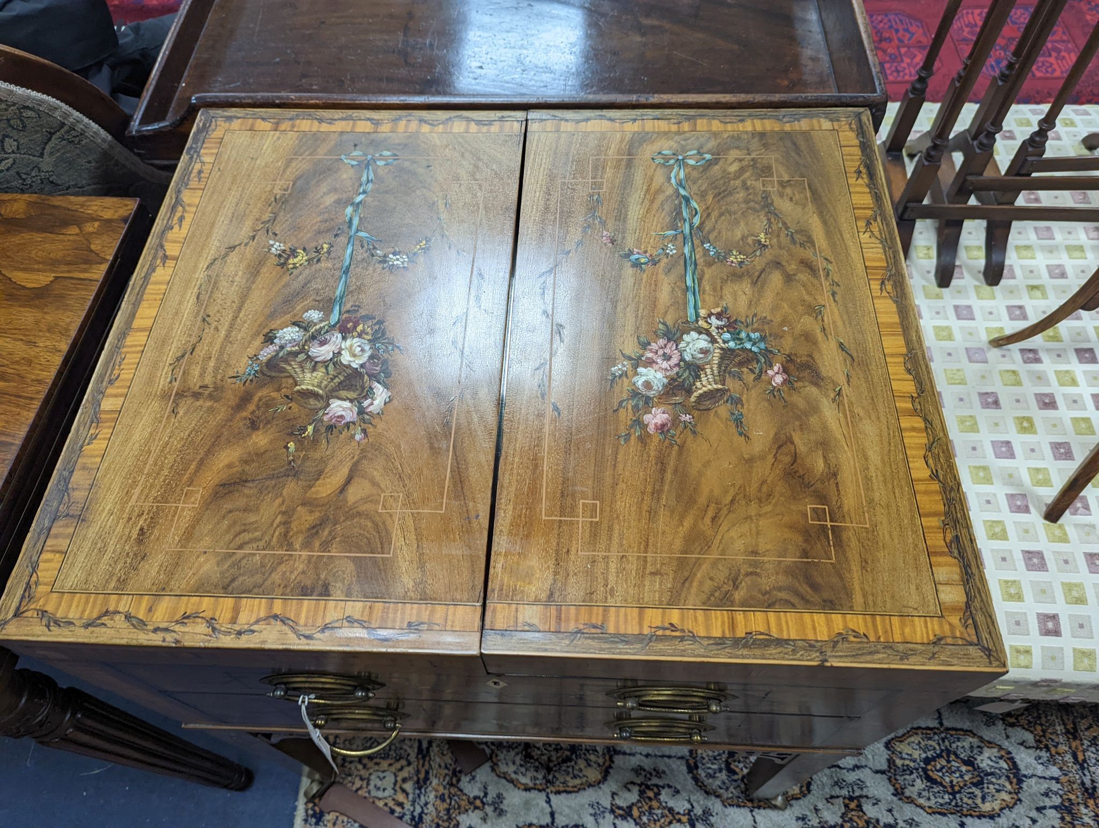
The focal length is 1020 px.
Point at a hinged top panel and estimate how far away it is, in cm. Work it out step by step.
Position in the image: (723, 400)
Edges: (649, 114), (785, 655)
Apparent size = √((785 - 649)² + (655 - 114)²) = 558 px
Physical size ≈ 46.8 cm
Distance from the camera = focal length × physical size / apparent size = 1020 × 46.8 / 558 = 85.5 cm
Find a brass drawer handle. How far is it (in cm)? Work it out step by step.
Position in the image: (672, 699)
Edges: (607, 694), (735, 697)
Apparent size = √((735 - 607)² + (697 - 694)²) = 128 px
Physical size ≈ 10.3 cm
Distance from the camera = focal length × physical size / apparent size = 1020 × 10.3 / 128 = 82.1 cm
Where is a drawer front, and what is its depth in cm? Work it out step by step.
Position in the image: (487, 686)
Edges: (119, 670), (877, 703)
Apparent size = √((877 - 119)² + (703 - 670)²) = 759 px
Physical size ≈ 63.1 cm
Distance from the camera = focal length × physical size / apparent size = 1020 × 63.1 / 759 = 84.8 cm
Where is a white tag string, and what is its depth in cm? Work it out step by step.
Position in the image: (316, 733)
Edges: (298, 696), (336, 775)
Apparent size = √((336 - 298)² + (775 - 696)²) = 88 px
Physical size ≈ 7.6 cm
Distance from the camera = focal length × physical size / apparent size = 1020 × 7.6 / 88 = 88.1 cm
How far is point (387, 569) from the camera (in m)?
0.785
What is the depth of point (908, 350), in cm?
87.7
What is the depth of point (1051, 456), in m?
1.086
